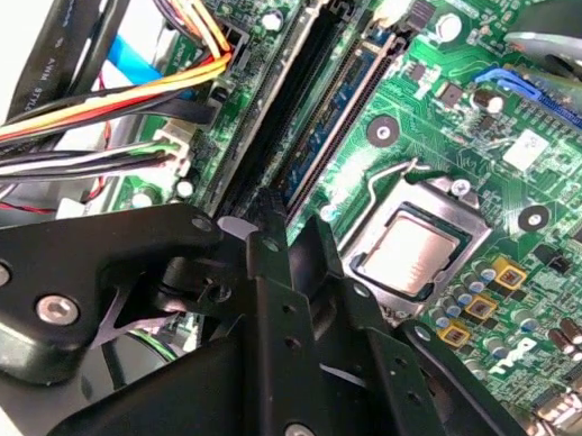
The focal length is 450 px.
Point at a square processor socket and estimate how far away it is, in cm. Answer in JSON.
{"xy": [411, 253], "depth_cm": 18.4}
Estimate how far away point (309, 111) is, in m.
0.157
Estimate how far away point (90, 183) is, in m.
0.195
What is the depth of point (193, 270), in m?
0.110
